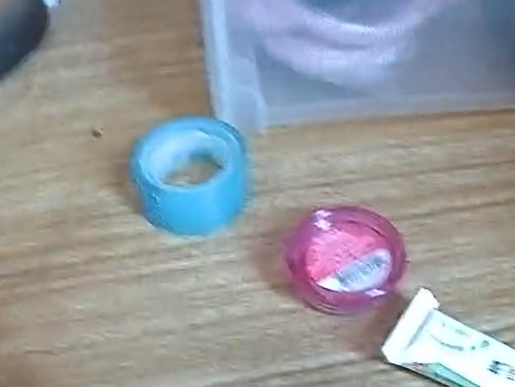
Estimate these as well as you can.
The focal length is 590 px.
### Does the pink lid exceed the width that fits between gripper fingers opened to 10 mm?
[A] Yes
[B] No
A

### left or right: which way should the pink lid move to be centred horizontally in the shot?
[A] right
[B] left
B

